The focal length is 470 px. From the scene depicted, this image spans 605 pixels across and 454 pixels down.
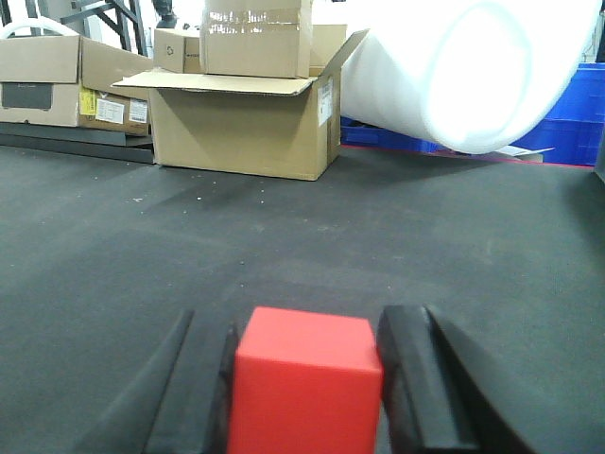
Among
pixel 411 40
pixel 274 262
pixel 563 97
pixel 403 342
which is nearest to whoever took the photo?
pixel 403 342

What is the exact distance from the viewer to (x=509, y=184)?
1064mm

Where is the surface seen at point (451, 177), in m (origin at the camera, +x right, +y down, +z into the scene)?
(0.357, -0.079, 1.124)

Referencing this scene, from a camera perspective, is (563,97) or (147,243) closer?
(147,243)

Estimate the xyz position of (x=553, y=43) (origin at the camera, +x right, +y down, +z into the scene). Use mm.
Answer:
(588, -393, 1103)

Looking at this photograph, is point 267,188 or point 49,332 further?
point 267,188

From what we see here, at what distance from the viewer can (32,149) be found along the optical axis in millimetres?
1470

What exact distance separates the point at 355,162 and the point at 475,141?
0.309 metres

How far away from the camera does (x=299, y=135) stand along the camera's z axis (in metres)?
1.098

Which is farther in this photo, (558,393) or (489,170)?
(489,170)

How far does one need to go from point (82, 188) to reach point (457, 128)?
89.6 cm

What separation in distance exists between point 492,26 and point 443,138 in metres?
0.259

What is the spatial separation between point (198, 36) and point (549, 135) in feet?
3.573

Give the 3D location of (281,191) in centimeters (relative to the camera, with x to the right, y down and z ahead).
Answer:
(-4.9, -4.3, 106.3)

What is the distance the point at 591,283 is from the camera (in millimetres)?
676

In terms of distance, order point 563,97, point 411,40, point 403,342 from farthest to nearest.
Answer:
point 563,97 > point 411,40 > point 403,342

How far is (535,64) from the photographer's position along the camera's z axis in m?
1.109

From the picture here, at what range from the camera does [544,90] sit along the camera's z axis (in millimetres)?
1156

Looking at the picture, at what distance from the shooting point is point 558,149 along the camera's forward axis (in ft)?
4.782

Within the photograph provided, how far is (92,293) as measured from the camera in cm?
67.5

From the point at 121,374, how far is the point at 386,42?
90.9 cm

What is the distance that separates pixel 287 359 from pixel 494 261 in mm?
722

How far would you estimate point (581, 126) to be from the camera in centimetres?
140.3
